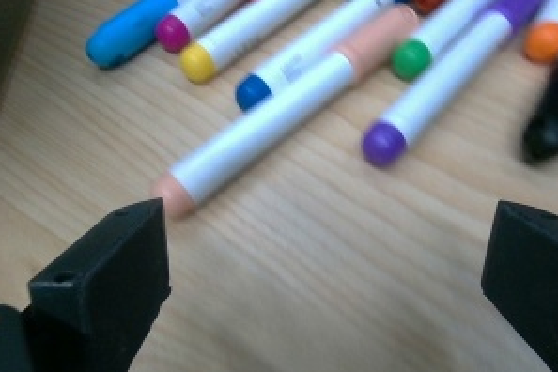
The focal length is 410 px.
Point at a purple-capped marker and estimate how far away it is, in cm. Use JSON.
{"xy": [395, 132], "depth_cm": 13.8}
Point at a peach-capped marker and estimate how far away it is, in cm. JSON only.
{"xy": [239, 143], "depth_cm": 13.9}
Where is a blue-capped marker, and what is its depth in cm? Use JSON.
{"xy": [123, 34], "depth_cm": 17.5}
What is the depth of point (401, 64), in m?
0.165
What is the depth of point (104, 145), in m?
0.159
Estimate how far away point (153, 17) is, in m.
0.182
